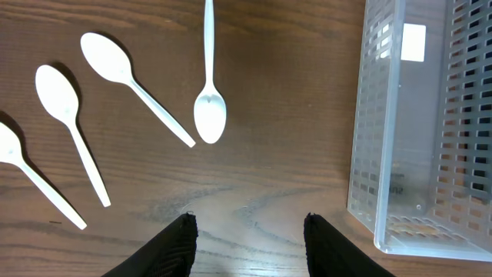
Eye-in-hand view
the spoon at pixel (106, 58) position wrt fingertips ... Left: 16 cm, up: 3 cm and forward: 22 cm
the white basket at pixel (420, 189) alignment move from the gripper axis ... Right: 21 cm and down: 12 cm
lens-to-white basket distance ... 31 cm
